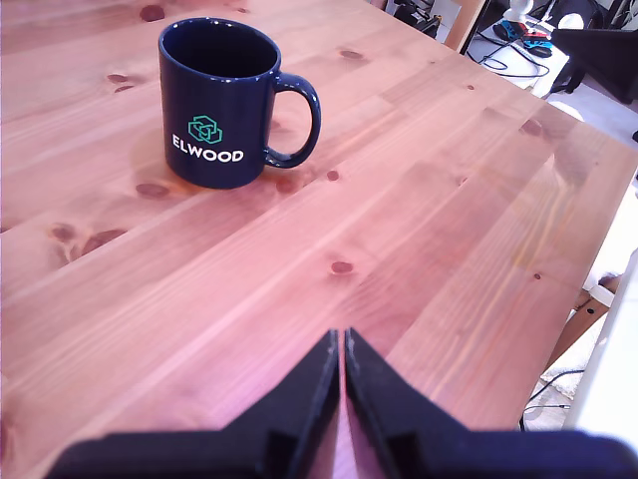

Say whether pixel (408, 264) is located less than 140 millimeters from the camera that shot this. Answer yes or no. no
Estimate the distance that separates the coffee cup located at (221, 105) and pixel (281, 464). around 278 millimeters
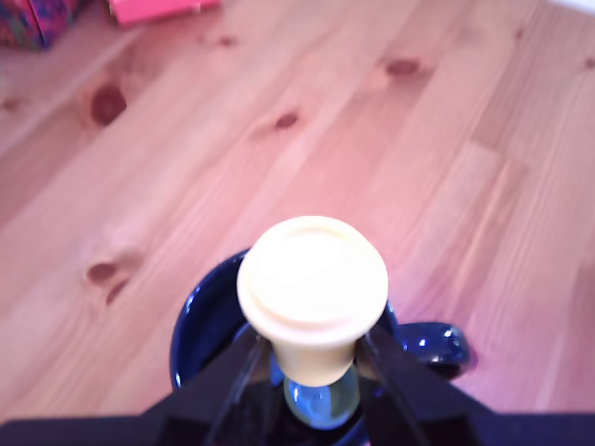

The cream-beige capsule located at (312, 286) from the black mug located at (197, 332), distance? around 84 millimeters
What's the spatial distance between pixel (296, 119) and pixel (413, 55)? around 119 millimeters
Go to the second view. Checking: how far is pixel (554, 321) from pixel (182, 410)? around 250 millimeters
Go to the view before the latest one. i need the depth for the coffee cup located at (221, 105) around 301 millimeters
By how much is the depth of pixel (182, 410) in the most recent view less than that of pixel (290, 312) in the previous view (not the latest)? 222 millimeters
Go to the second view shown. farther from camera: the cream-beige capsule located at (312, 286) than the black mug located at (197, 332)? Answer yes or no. no
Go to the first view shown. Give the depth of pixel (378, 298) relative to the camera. around 324 millimeters
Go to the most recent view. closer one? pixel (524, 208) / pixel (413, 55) pixel (524, 208)
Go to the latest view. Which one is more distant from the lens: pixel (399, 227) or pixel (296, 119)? pixel (296, 119)
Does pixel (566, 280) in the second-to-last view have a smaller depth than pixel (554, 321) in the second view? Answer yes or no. no
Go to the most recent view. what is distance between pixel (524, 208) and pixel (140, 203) around 255 millimeters
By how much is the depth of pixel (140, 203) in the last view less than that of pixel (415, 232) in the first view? 81 millimeters
